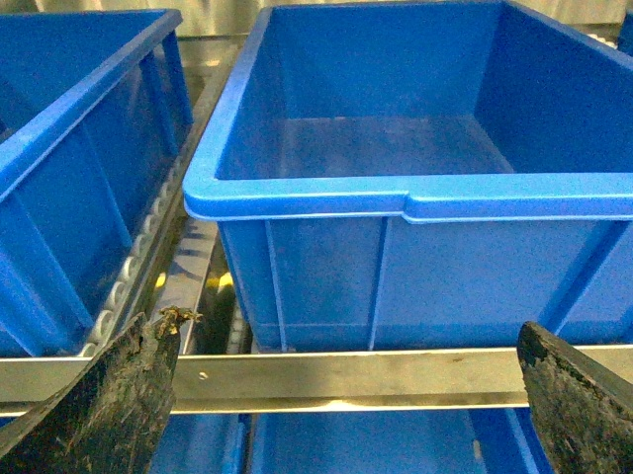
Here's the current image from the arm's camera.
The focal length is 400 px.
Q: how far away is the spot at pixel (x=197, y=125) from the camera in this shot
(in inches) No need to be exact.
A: 22 in.
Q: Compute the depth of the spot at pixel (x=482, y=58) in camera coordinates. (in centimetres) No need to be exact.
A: 60 cm.
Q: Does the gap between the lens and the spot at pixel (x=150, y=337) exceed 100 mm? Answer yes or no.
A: No.
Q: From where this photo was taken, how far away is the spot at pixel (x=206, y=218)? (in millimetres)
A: 208 mm.
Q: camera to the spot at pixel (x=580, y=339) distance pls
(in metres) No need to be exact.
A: 0.29 m.
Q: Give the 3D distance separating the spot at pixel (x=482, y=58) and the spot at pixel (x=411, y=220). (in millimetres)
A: 526 mm.
